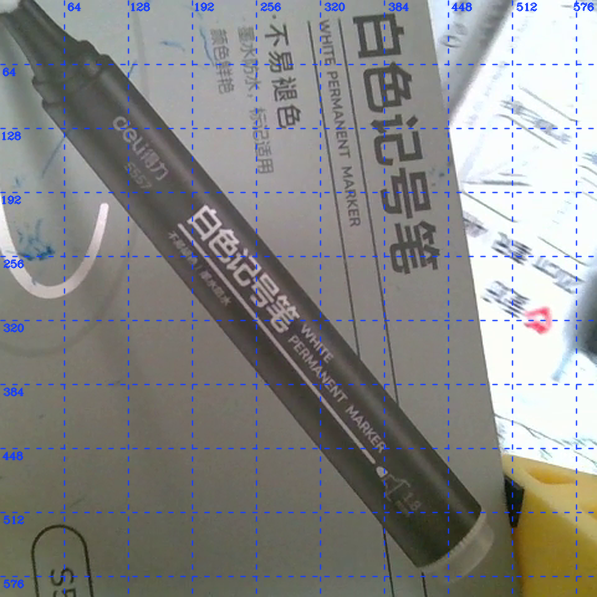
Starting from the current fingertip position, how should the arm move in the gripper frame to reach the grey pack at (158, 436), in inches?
Left: 0.6 inches; up: 0.8 inches; back: 0.4 inches

